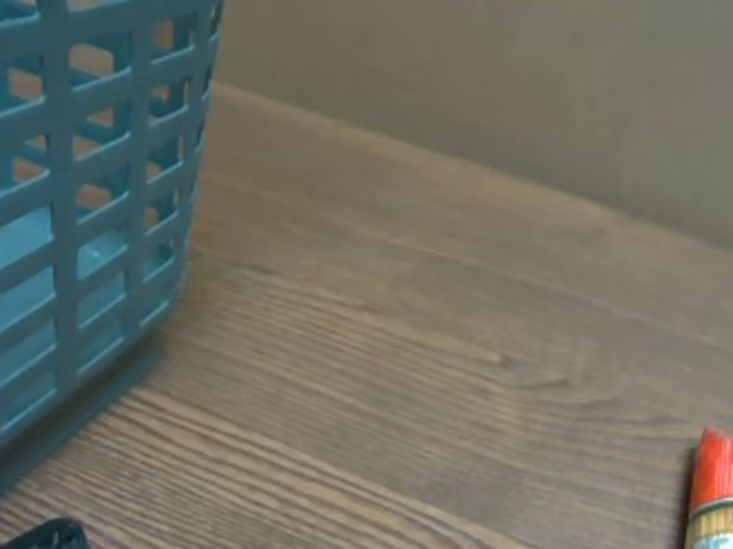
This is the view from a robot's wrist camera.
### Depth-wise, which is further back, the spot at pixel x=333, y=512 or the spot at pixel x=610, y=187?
The spot at pixel x=610, y=187

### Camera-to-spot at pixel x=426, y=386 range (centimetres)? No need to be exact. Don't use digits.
Thirty-seven centimetres

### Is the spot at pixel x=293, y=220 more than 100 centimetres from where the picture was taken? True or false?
False

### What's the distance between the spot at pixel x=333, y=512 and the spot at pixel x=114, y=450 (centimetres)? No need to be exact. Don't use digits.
Ten centimetres

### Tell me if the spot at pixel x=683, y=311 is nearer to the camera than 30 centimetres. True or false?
False

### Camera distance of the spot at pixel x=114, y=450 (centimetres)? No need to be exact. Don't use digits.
Thirty-two centimetres

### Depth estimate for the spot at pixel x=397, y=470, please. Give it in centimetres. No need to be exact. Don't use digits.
Thirty-two centimetres

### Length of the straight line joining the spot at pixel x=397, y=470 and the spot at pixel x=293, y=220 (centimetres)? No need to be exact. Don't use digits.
Twenty-three centimetres

